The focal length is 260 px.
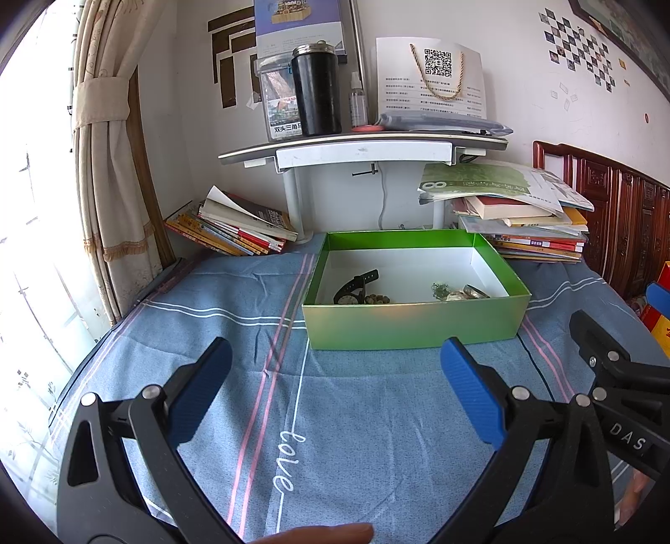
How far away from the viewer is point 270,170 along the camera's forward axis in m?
0.611

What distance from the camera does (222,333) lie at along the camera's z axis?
33.7 cm

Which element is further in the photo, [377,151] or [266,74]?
[266,74]

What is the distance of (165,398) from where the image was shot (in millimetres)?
62

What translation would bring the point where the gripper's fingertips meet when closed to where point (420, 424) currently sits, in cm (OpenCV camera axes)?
(8.3, 11.9, 7.4)

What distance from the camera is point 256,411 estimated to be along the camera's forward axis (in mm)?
233

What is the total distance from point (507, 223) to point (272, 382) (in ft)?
1.444

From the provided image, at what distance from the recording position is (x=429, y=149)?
0.302 metres

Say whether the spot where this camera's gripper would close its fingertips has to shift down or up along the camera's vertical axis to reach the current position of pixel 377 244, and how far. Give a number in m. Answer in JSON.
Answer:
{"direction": "up", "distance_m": 0.072}

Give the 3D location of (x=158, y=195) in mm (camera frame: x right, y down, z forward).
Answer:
(-419, -167, 492)

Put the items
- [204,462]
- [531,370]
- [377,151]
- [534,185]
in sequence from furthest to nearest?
[534,185] > [377,151] > [531,370] > [204,462]

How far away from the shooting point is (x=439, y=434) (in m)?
0.190

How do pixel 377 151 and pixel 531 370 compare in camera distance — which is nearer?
pixel 531 370

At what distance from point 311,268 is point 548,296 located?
43.9 centimetres

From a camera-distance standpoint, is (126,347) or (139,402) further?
(126,347)

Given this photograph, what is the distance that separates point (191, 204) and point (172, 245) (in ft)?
0.441

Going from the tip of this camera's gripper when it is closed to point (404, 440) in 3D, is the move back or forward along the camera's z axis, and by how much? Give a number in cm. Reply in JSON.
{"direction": "forward", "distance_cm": 6.2}

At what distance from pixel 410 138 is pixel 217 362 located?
13.12 inches

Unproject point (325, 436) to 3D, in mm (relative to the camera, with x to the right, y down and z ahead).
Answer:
(-9, 163, 207)

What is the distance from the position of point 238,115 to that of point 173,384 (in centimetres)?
66.1

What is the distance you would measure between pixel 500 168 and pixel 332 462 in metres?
0.559

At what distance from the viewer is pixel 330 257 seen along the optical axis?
1.482 feet

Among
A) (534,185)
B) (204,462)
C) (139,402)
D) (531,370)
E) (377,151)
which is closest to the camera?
(139,402)

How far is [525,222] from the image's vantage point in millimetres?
359

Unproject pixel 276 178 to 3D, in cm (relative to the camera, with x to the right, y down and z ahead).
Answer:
(-14.9, -22.4, 62.0)

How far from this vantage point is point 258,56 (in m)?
0.404

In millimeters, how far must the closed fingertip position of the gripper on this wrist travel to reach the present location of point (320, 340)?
177
